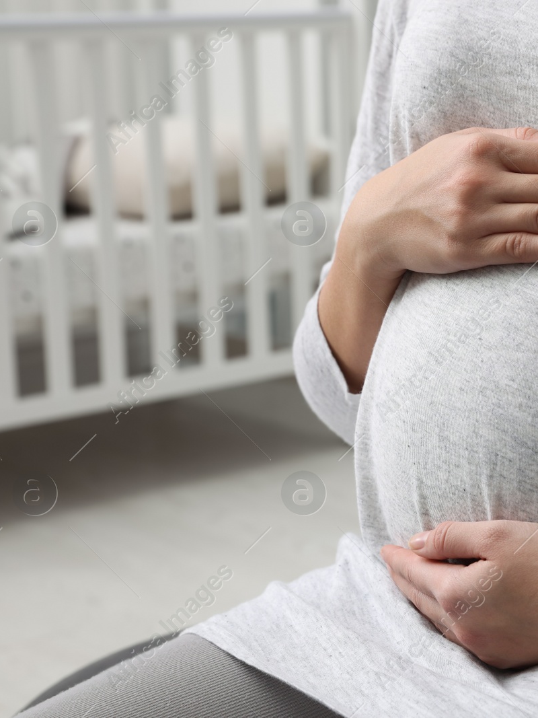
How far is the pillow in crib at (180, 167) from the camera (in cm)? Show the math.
Edge pixels: (65, 167), (329, 167)
True span ≈ 37.3 cm
Apparent span = 329 - 65 = 264 px
Focal length ≈ 2390 px
Depth = focal length · true span / apparent span = 2390 · 37.3 / 264 = 337.7 cm
